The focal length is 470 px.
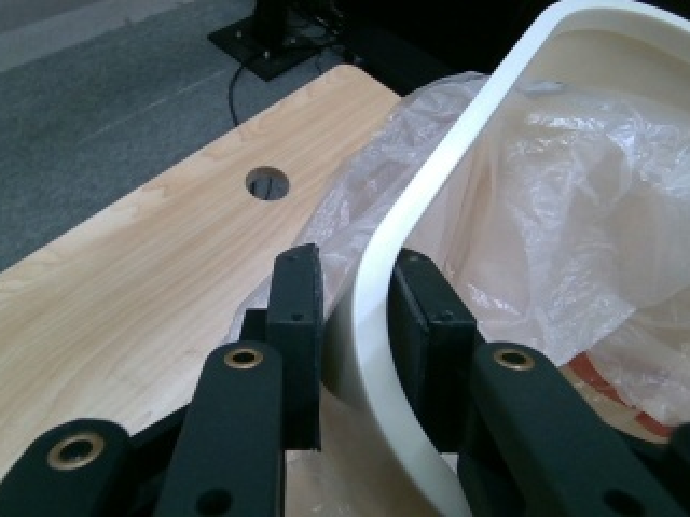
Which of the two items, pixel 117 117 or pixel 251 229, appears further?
pixel 117 117

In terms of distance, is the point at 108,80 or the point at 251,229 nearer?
the point at 251,229

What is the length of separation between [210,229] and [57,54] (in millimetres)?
1439

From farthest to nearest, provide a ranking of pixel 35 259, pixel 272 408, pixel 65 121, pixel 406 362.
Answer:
pixel 65 121
pixel 35 259
pixel 406 362
pixel 272 408

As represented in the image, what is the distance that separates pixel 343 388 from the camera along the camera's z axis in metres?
0.086

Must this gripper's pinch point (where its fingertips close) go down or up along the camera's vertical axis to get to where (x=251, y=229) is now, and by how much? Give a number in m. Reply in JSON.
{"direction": "up", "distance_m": 0.038}

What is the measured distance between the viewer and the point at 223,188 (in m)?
0.500

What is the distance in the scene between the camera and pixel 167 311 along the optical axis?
41.3 cm

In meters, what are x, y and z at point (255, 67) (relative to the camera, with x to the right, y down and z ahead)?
(-0.316, -0.671, 1.623)

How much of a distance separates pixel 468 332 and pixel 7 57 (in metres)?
1.856

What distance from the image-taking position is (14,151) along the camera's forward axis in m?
1.234

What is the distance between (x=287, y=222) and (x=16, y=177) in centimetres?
109.6

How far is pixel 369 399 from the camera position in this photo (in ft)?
0.257

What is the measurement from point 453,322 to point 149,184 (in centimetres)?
47.0

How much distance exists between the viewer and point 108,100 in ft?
4.629

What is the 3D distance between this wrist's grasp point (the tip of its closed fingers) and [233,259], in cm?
36.1

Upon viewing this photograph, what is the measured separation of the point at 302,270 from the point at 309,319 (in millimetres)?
19

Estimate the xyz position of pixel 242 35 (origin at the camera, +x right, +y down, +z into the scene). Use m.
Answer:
(-0.378, -0.821, 1.691)

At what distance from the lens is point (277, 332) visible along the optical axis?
3.03 inches

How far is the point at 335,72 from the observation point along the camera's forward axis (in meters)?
0.650

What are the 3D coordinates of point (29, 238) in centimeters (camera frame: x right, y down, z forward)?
(-79.4, -5.2, 111.2)

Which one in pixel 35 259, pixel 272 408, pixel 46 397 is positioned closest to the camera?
pixel 272 408

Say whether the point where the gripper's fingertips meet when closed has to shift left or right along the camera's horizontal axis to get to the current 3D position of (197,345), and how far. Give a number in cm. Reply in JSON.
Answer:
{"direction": "left", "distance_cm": 13.1}

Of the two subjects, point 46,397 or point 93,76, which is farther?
point 93,76

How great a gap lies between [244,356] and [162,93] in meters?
1.615

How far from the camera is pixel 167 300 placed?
1.375 ft

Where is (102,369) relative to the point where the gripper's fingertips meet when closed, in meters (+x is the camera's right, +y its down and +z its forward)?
(-0.203, 0.085, 0.260)
